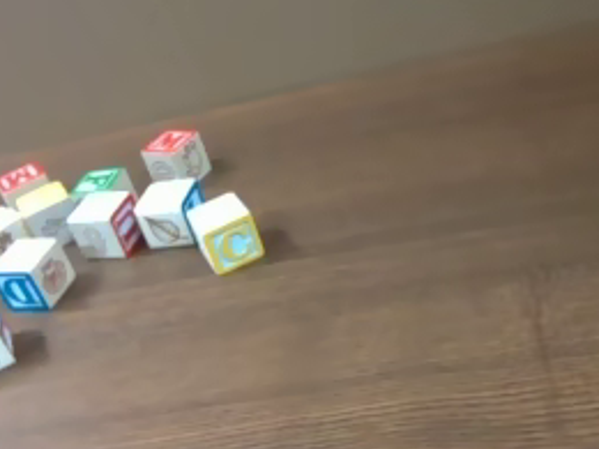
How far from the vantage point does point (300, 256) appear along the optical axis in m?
0.415

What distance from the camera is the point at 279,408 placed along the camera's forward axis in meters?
0.325

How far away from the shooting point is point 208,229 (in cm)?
40.9

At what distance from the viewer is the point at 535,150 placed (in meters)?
0.441

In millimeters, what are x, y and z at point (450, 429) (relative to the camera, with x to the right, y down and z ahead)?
(60, 81, 291)

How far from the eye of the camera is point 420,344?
0.334 m

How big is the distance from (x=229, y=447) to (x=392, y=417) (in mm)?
70

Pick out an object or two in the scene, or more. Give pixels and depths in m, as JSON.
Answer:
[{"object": "cubes", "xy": [31, 261], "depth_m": 0.427}]

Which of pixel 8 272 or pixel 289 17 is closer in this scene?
pixel 8 272

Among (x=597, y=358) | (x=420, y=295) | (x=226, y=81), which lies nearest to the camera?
(x=597, y=358)

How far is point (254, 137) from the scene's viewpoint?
21.81 inches

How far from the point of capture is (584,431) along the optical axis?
0.273 m

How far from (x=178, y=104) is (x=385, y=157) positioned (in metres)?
0.219

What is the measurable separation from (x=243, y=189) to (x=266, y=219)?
0.046m

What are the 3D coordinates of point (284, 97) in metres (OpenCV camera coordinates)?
(-0.011, -0.101, 0.602)

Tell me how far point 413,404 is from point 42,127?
450 millimetres

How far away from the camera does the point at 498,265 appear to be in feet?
1.193

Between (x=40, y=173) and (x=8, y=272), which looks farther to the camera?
(x=40, y=173)
